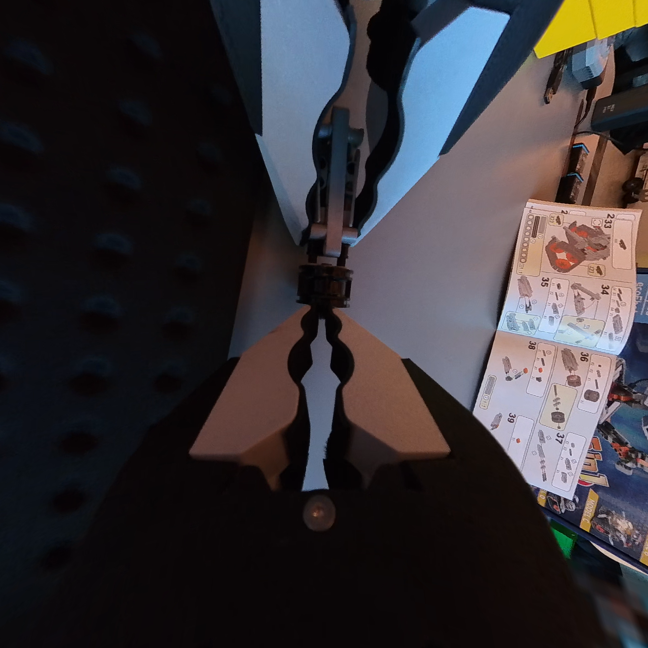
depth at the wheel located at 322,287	5 inches
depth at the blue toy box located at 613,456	12 inches
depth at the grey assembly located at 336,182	5 inches
